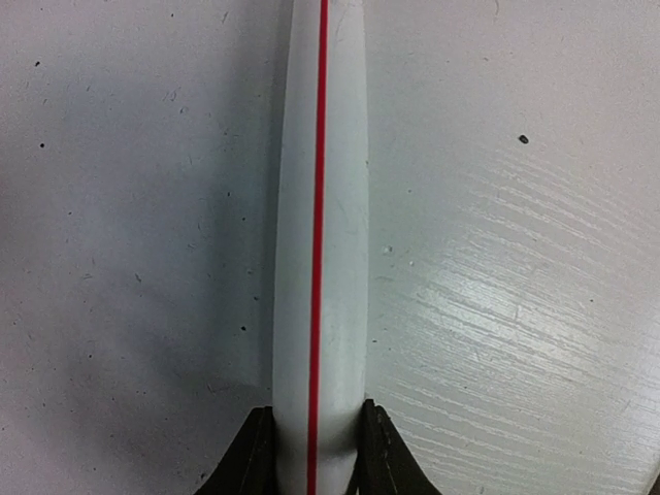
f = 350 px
Of the point at <518, 176> and the point at <347, 453>, nearest the camera position is the point at <347, 453>.
Relative to the camera, the point at <170, 400> sits at a depth of 0.105 metres.
distance from the point at <292, 394> to the point at <120, 289> is roughly 0.075 metres
The range from the camera to the point at <120, 289> is 0.112 metres.
distance from the point at <347, 453> to the point at <518, 176> is roughly 0.098 metres
The direct distance between the point at <170, 400> and the point at <301, 141> works out to 0.096 metres.
In this image, the depth of the point at <301, 141> is roughly 0.098 metres.
